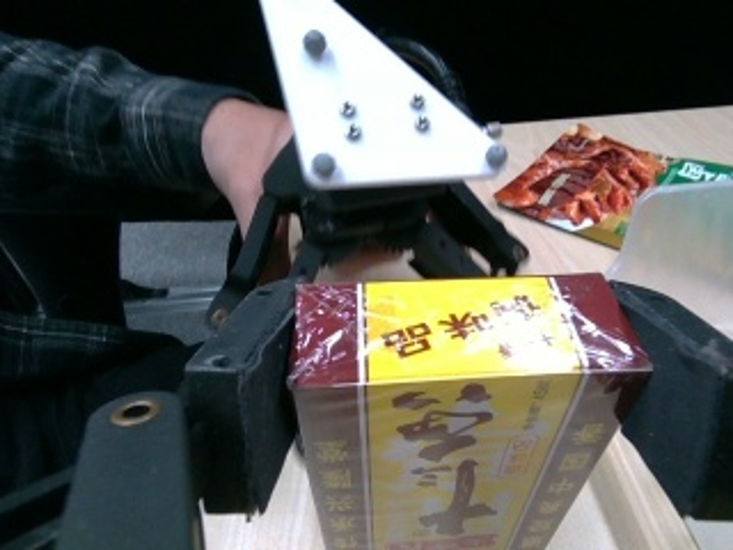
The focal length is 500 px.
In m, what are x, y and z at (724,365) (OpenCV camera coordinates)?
(0.048, 0.012, 0.062)

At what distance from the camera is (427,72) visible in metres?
0.176

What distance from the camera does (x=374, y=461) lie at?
8.6 centimetres

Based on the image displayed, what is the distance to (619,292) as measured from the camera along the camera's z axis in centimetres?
8.4

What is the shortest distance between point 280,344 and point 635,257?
0.722ft

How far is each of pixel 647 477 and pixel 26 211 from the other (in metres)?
0.440

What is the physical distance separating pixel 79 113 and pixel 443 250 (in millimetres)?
223

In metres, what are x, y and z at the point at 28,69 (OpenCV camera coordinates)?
(-0.187, -0.114, 0.290)

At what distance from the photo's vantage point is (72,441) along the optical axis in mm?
339

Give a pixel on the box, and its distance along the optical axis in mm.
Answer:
(459, 402), 75 mm

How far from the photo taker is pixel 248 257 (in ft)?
0.614

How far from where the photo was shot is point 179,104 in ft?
0.900

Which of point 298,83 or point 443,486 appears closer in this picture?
point 443,486

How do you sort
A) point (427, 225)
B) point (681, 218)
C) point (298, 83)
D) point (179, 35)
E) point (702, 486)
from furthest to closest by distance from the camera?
1. point (179, 35)
2. point (681, 218)
3. point (427, 225)
4. point (298, 83)
5. point (702, 486)

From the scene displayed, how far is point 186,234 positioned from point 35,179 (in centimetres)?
127.8

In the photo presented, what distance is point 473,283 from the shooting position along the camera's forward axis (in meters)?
0.083

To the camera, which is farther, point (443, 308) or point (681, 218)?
point (681, 218)

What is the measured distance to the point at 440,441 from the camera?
0.082 meters
